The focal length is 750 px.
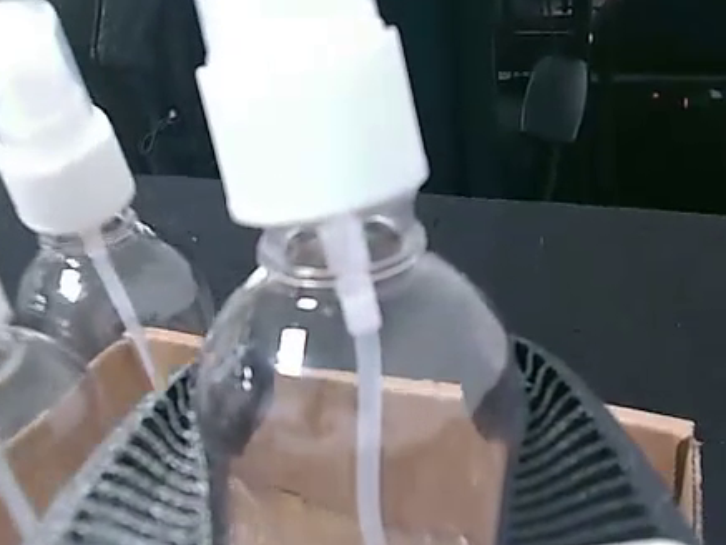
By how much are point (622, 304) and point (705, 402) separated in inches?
2.01

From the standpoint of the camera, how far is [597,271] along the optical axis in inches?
11.38

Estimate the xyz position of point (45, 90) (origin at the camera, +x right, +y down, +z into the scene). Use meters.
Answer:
(-0.057, -0.033, 0.136)

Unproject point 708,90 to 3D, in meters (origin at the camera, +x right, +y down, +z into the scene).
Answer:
(0.623, -0.327, 1.320)

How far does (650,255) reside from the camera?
0.29 meters

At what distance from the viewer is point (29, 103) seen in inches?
5.35

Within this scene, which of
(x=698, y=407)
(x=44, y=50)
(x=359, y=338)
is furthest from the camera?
(x=698, y=407)

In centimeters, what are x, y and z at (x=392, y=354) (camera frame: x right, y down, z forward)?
(0.4, 1.1, 10.1)

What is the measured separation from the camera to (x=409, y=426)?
0.10 metres

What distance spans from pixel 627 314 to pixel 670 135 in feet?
4.10

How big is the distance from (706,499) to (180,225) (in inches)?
9.74

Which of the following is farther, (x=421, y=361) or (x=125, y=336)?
(x=125, y=336)

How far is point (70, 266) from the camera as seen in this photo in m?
0.16

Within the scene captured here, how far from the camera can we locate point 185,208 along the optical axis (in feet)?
1.20

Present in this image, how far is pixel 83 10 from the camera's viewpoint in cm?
54.1

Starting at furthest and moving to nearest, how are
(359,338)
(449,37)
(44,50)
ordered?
(449,37)
(44,50)
(359,338)

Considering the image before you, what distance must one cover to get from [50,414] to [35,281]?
0.03m

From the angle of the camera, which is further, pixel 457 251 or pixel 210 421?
pixel 457 251

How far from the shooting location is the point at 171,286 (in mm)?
169

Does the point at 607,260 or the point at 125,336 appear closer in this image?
the point at 125,336

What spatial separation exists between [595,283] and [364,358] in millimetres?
203

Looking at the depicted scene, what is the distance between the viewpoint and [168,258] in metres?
0.17
